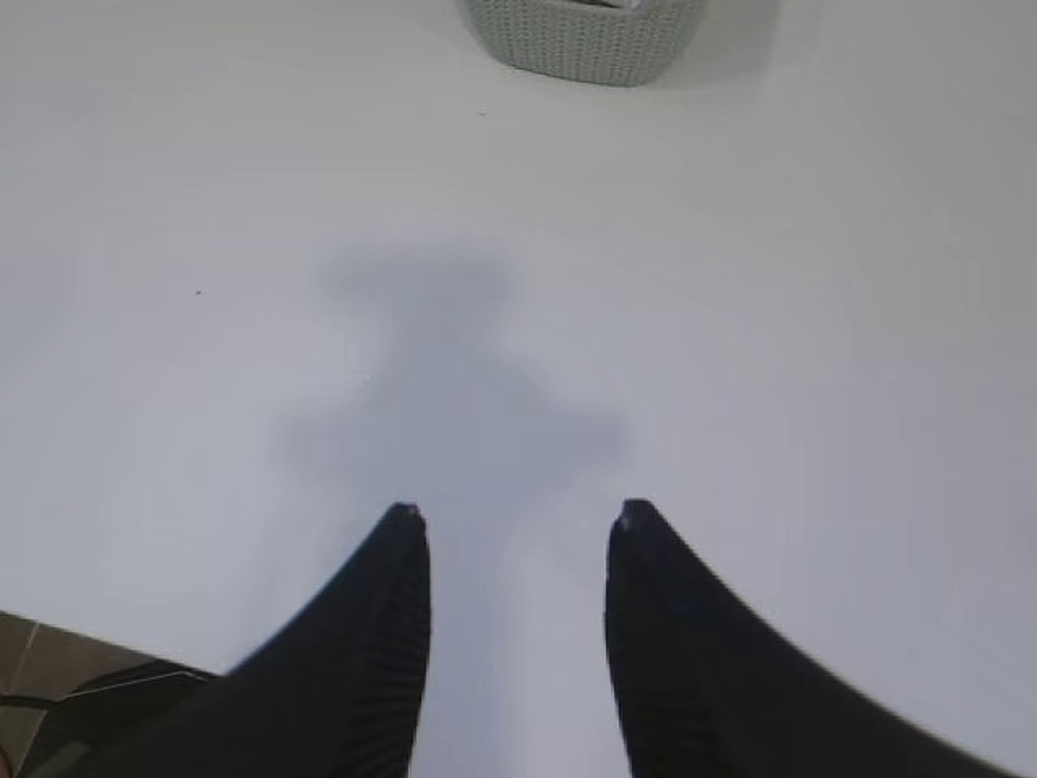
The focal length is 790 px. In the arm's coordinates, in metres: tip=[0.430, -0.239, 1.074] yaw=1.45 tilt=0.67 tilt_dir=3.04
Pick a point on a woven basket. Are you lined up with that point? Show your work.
Woven basket: pixel (563, 39)
Going straight down, the gripper lands at: (512, 547)
Gap right in the image ~ 0.032 m
Gap up in the image ~ 0.277 m
Image right, in the arm's axes = (cos(yaw), sin(yaw)) = (cos(1.45), sin(1.45)) = (0.121, 0.993)
Image up, in the arm's axes = (-sin(yaw), cos(yaw)) = (-0.993, 0.121)
Move = gap right * image right + gap up * image up = 0.032 * (0.121, 0.993) + 0.277 * (-0.993, 0.121) = (-0.271, 0.065) m
Target = tip + move = (0.430, -0.239) + (-0.271, 0.065) = (0.159, -0.174) m
Distance to move = sqrt((-0.271)**2 + 0.065**2) = 0.279 m
Lined up (within 0.02 m)? 0.279 >= 0.02, so no
